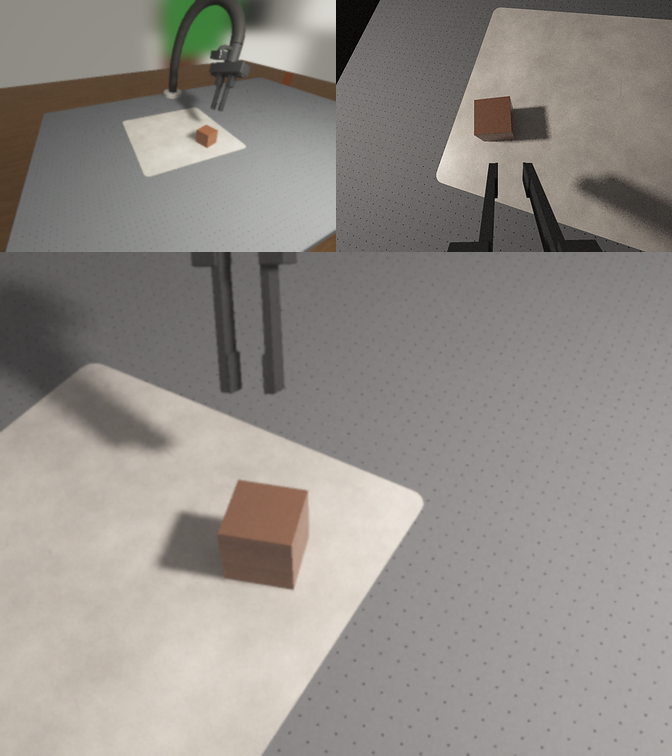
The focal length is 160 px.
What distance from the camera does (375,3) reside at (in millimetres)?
517

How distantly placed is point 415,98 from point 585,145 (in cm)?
28.0

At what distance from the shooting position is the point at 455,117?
264mm

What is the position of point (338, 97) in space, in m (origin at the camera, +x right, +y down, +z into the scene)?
(-0.315, -0.055, 0.313)

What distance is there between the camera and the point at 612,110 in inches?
9.04

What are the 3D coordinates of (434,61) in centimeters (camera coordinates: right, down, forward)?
(-12.7, -11.8, 30.0)

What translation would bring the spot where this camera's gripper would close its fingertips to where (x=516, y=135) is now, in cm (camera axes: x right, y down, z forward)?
(1.2, -2.7, 9.3)

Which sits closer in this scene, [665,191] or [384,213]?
[665,191]

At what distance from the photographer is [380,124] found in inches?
11.10

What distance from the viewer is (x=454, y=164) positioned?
9.59 inches

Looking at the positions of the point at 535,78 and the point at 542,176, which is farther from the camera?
the point at 535,78

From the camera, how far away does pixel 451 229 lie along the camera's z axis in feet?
0.726

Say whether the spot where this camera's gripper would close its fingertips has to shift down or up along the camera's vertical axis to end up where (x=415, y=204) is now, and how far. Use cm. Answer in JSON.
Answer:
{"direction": "down", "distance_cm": 7.2}

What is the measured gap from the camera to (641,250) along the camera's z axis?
0.185 meters

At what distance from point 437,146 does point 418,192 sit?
0.070m

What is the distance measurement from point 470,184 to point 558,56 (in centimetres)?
23.8

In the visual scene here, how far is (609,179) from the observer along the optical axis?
0.208 metres

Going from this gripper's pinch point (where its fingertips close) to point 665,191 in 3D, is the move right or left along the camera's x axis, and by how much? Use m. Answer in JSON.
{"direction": "right", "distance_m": 0.186}

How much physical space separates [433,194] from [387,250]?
94mm

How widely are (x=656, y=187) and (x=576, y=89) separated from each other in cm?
15.7

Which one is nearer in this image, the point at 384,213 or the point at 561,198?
the point at 561,198

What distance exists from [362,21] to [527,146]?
2.063ft

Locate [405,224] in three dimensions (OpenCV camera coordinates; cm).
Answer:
(-13.9, 13.9, 23.2)

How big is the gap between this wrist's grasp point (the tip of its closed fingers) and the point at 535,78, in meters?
0.167

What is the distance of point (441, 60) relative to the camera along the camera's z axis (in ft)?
0.977
